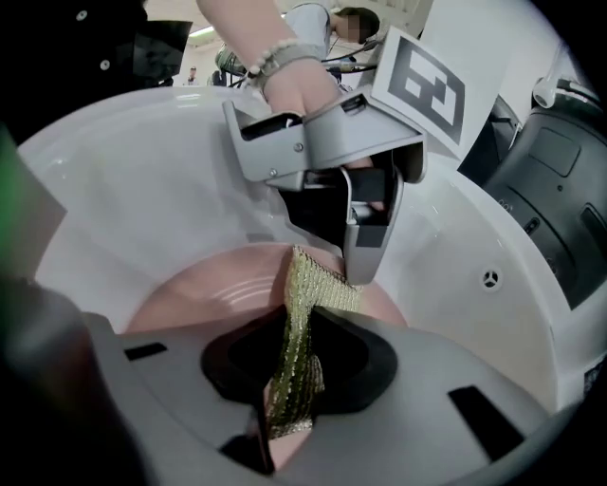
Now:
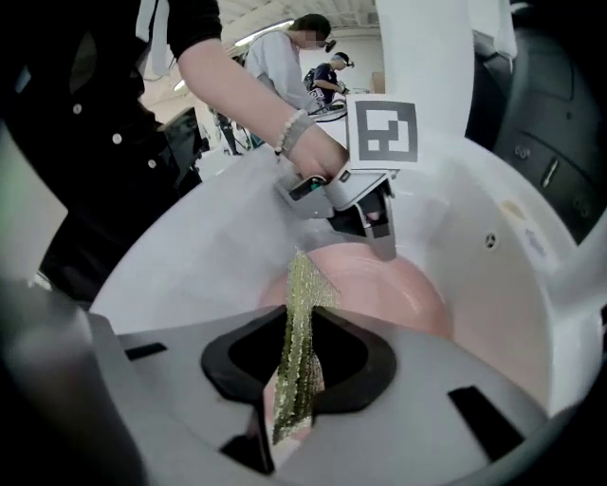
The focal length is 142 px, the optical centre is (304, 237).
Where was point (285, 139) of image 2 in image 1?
[269, 58]
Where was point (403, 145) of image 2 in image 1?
[448, 114]
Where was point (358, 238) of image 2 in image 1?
[325, 244]
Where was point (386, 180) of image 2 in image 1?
[417, 147]
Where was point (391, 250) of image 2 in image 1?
[370, 271]
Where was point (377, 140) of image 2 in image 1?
[419, 87]
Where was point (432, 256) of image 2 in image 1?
[409, 285]
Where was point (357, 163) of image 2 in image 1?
[382, 94]
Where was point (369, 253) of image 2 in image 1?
[339, 266]
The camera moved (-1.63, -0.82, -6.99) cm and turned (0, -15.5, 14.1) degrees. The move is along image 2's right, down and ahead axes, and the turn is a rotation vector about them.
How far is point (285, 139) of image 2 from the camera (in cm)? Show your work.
Same point in image 1: (269, 58)
Lens distortion: too large to triangulate
Depth ≈ 13.5 cm
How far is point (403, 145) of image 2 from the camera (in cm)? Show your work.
Same point in image 1: (448, 114)
Lens distortion: too large to triangulate
Depth ≈ 8.9 cm
